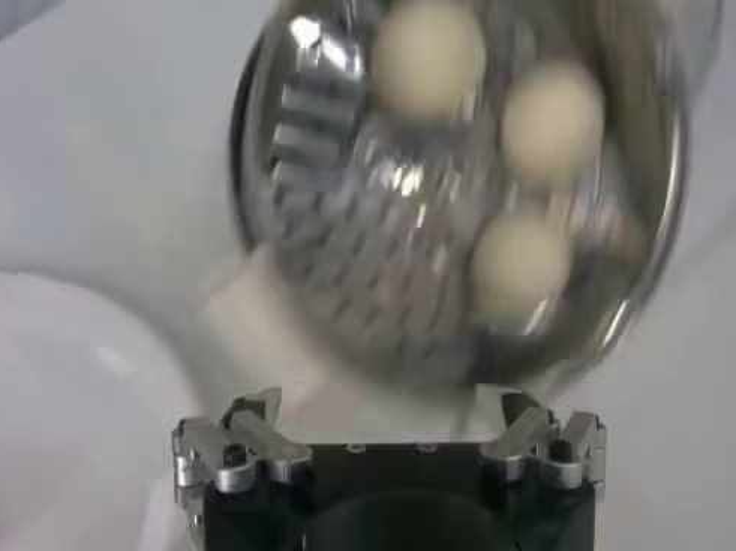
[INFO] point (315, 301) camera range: 13 in.
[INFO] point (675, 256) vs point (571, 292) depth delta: 11 in.
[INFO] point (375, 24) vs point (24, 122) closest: Point (375, 24).
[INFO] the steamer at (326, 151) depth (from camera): 13 in.
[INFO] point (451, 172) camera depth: 14 in.
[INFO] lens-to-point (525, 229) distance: 13 in.
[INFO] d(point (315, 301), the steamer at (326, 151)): 4 in.
